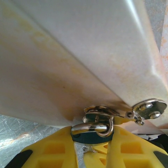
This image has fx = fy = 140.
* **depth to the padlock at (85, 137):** 3.0 in
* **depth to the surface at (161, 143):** 6.0 in
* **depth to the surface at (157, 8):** 18.2 in
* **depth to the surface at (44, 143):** 2.8 in
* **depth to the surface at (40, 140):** 2.9 in
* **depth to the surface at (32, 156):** 2.4 in
